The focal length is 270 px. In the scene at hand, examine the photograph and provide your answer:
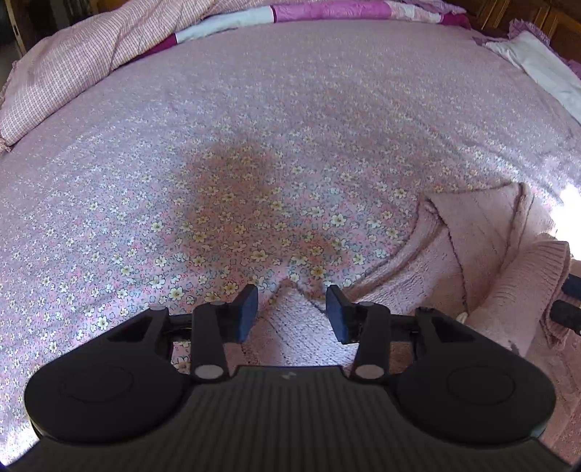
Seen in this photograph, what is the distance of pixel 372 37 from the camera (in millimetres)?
492

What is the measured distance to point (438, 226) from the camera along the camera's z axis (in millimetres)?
206

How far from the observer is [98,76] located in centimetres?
44.3

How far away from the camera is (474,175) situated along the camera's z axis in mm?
238

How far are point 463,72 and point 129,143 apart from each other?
0.610 m

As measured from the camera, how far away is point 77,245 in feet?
0.672

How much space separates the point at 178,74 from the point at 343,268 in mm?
437

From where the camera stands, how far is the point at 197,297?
180 mm

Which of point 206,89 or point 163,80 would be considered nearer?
point 206,89

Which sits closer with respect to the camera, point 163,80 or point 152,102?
point 152,102

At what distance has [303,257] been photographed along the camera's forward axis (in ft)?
0.646

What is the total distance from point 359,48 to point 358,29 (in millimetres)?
180

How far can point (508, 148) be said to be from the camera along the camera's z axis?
10.49 inches

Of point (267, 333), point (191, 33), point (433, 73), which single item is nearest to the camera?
point (267, 333)

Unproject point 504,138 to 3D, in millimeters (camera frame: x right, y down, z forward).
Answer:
(301, -125, 278)

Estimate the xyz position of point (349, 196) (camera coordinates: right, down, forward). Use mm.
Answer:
(50, -27, 227)

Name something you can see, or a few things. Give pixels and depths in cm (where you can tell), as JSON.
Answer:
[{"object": "flowered bedsheet", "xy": [218, 162], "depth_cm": 25.6}, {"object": "small pink knitted sweater", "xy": [480, 231], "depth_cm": 19.5}, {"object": "white pillow", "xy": [540, 69]}]

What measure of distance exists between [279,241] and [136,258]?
119mm
